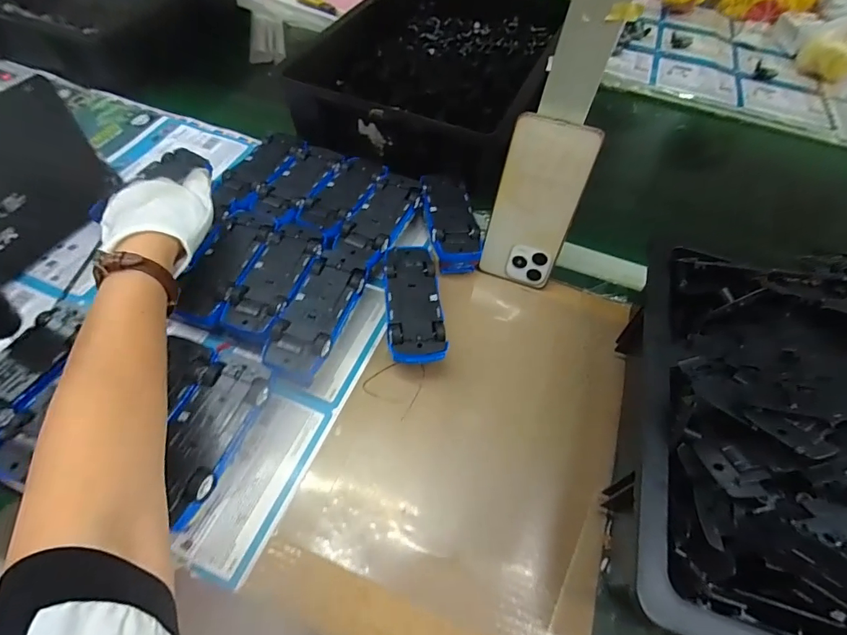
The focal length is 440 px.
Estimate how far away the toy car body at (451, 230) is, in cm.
49.1
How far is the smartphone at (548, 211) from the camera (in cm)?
42.5
